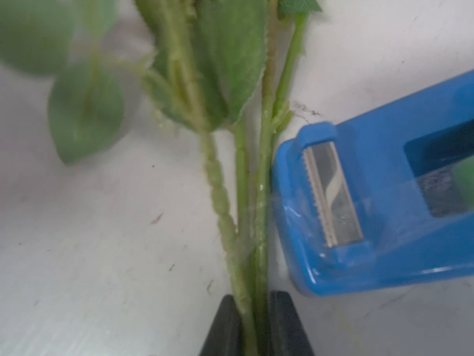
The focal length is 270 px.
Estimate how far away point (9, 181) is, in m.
0.118
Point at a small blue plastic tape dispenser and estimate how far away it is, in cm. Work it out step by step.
Pixel: (452, 184)
Edge pixels: (431, 86), (463, 275)
Span in pixels = sqrt((463 - 431)**2 + (275 - 86)**2) = 192 px
Actual span ~ 5.4 cm
Depth = focal length * actual span / span in pixels = 270 * 5.4 / 192 = 7.6 cm
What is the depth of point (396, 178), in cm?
8.3
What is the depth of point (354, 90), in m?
0.127
